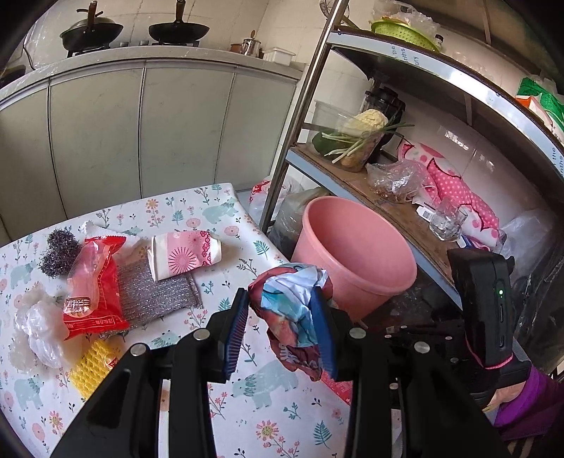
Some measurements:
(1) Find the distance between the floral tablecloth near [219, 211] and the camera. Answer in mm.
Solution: roughly 343 mm
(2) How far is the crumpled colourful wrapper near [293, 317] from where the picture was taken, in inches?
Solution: roughly 4.6 in
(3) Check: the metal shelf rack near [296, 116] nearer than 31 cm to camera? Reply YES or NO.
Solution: NO
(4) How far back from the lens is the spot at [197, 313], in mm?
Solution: roughly 214 mm
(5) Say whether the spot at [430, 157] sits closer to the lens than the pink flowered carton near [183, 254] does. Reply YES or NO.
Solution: NO
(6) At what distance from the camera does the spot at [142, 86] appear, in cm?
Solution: roughly 53.1 cm
